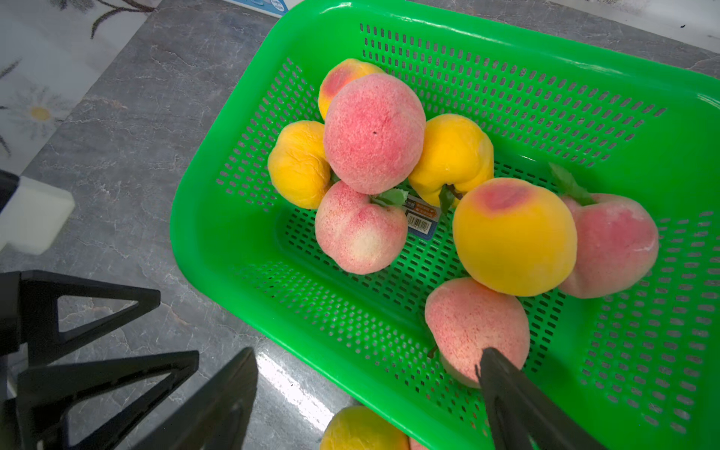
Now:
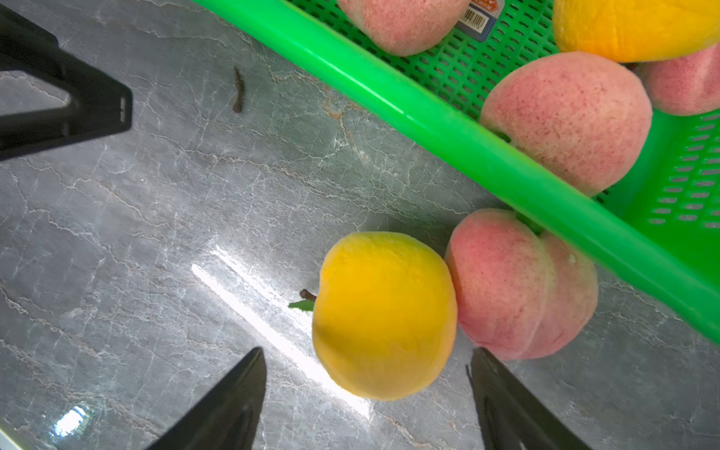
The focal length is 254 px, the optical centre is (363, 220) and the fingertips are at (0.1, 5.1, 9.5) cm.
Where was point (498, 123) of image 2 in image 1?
[430, 331]
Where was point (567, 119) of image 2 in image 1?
[459, 348]
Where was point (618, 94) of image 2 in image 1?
[489, 332]
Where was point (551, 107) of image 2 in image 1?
[449, 337]
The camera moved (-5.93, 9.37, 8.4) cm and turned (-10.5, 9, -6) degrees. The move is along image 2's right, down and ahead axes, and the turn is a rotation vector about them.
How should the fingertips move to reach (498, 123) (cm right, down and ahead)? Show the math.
Same point in image 1: (430, 331)
Lens distortion: small, but non-square pixels can throw off triangulation
Depth ≈ 13.4 cm
Right of the camera ≈ 7.1 cm
Down from the camera ≈ -4.7 cm
From the fingertips = (right, down, depth) - fingertips = (7.1, -4.7, 13.4) - (0.1, 5.1, 9.5) = (7.0, -9.8, 3.9) cm
Would the fingertips close on that exact spot? no
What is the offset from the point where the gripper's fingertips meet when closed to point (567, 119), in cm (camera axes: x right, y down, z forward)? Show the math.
Same point in image 1: (459, 348)
Lens distortion: small, but non-square pixels can throw off triangulation
Depth ≈ 11.0 cm
Right of the camera ≈ 8.8 cm
Down from the camera ≈ -4.1 cm
From the fingertips = (right, down, depth) - fingertips = (8.8, -4.1, 11.0) - (0.1, 5.1, 9.5) = (8.7, -9.2, 1.5) cm
Would the fingertips close on that exact spot? no
